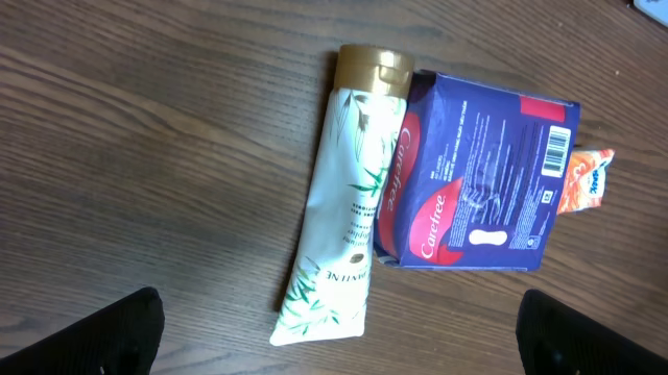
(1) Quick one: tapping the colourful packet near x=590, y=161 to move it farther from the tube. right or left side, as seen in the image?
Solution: Left
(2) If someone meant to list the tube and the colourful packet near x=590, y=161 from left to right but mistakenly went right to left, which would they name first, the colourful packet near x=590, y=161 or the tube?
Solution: The colourful packet
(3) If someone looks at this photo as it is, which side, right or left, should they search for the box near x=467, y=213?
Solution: Right
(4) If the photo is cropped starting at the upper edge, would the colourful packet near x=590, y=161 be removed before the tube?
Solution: Yes
